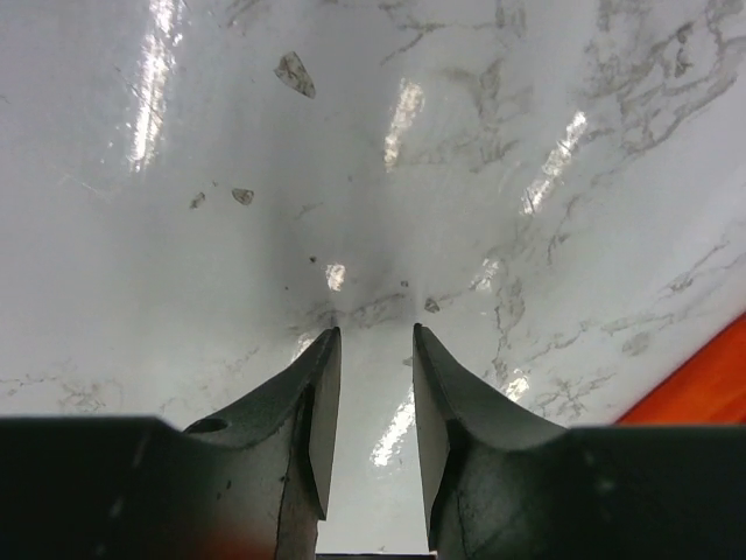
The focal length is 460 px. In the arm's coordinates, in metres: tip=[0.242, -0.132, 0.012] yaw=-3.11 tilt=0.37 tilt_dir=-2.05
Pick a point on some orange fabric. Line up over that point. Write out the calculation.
Orange fabric: at (705, 391)
Going straight down, the gripper lands at: (370, 326)
Offset right in the picture: about 0.145 m
Offset up in the picture: about -0.051 m
Picture right, in the arm's axes = (cos(yaw), sin(yaw)) = (cos(-3.11), sin(-3.11)) = (-1.000, -0.032)
Picture up, in the arm's axes = (-sin(yaw), cos(yaw)) = (0.032, -1.000)
Move = offset right * picture right + offset up * picture up = 0.145 * (-1.000, -0.032) + (-0.051) * (0.032, -1.000) = (-0.147, 0.046) m
Target = tip + move = (0.242, -0.132) + (-0.147, 0.046) = (0.095, -0.086) m
Distance to move = sqrt((-0.147)^2 + 0.046^2) = 0.154 m
Lined up before moving (within 0.02 m)? 0.154 >= 0.02, so no
